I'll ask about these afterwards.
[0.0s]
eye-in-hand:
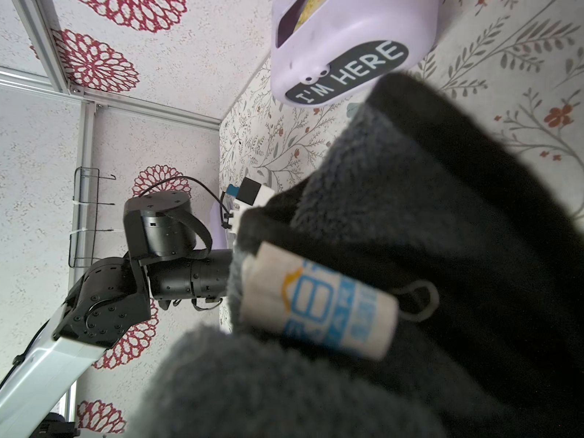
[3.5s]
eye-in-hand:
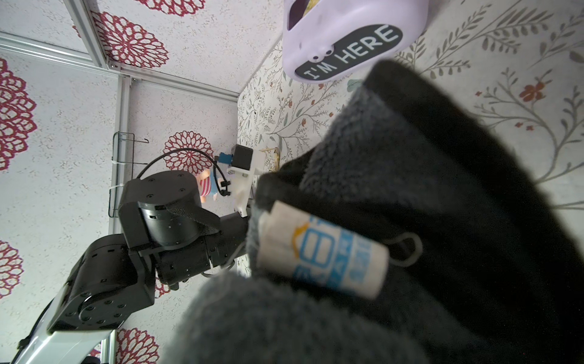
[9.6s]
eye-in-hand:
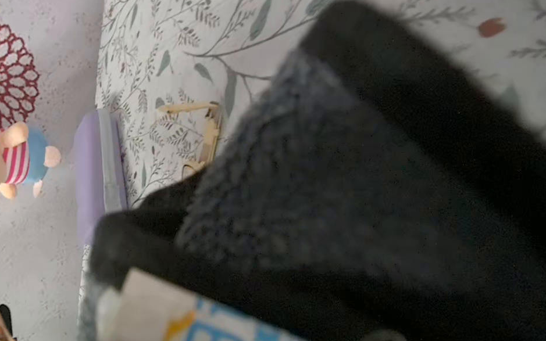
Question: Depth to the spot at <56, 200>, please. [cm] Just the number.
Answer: 60.5

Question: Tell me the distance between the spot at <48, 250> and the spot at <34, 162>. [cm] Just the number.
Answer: 17.8

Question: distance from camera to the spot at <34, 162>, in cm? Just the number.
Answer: 50.1

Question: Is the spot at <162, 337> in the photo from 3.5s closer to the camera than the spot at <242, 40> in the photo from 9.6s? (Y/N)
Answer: N

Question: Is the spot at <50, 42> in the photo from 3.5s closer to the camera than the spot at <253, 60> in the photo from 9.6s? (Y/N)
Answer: N

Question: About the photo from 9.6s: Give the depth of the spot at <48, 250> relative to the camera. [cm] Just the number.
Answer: 59.8

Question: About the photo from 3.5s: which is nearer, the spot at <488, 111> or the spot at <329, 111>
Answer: spot at <488, 111>

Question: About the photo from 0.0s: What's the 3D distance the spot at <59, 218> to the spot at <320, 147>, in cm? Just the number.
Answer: 70.2

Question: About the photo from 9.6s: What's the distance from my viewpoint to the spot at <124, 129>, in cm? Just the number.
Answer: 48.8

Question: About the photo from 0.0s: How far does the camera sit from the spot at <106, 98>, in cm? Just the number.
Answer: 66.5

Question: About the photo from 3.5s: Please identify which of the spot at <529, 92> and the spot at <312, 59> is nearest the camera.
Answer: spot at <529, 92>

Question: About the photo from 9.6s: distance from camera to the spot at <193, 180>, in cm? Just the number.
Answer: 6.9

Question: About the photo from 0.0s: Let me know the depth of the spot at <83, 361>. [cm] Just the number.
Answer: 26.4

